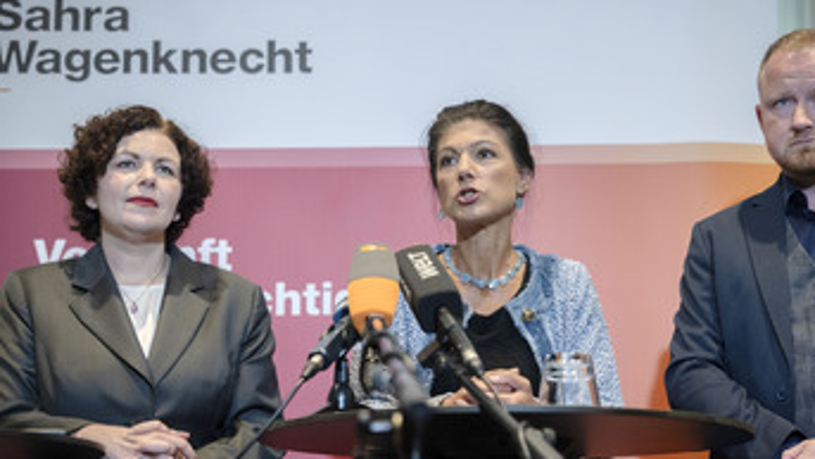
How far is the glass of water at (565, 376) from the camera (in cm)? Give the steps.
Opposite edges: (539, 391), (598, 391)
Real span ≈ 7.9 cm
Span in the image = 598 - 539 = 59 px
Focal length ≈ 1520 px
Depth = focal length * real span / span in the image = 1520 * 7.9 / 59 = 203.5 cm
